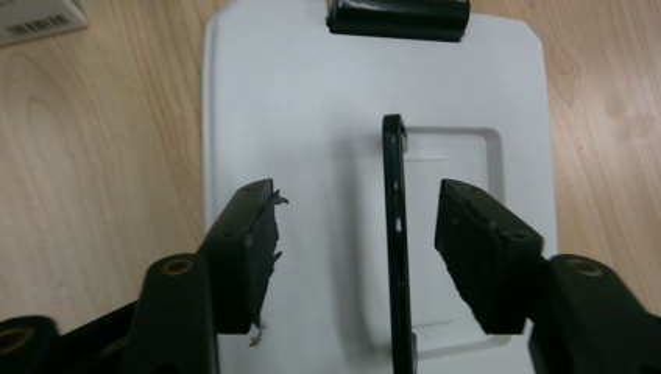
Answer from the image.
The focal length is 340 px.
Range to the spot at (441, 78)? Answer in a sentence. From the viewpoint of this photo, the spot at (441, 78) is 165 mm away.
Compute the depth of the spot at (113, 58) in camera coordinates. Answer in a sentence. The spot at (113, 58) lies at roughly 160 mm from the camera.
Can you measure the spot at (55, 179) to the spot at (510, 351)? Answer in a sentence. A string stretched from the spot at (55, 179) to the spot at (510, 351) would measure 233 mm.
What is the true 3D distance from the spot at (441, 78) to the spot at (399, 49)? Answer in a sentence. The Euclidean distance from the spot at (441, 78) to the spot at (399, 49) measures 25 mm.
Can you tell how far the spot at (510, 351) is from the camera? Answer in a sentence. The distance from the camera to the spot at (510, 351) is 170 mm.
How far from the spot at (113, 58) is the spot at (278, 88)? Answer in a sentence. The spot at (113, 58) lies at a distance from the spot at (278, 88) of about 83 mm.
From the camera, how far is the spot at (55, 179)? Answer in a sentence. The distance between the lens and the spot at (55, 179) is 152 mm.
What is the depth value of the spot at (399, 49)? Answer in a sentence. Along the camera's viewing axis, the spot at (399, 49) is 161 mm out.
